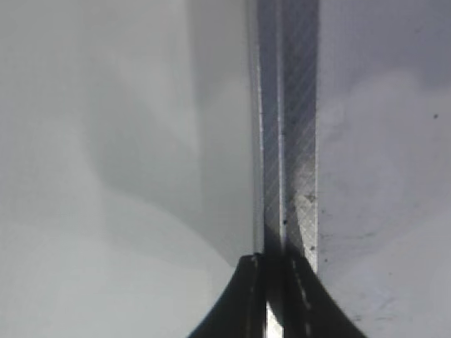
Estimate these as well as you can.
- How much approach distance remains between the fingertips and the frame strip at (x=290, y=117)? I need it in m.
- 0.016 m
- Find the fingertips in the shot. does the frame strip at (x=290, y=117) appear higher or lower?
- higher
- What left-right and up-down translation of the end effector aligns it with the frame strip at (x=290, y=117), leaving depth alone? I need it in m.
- 0.004 m to the right, 0.050 m up
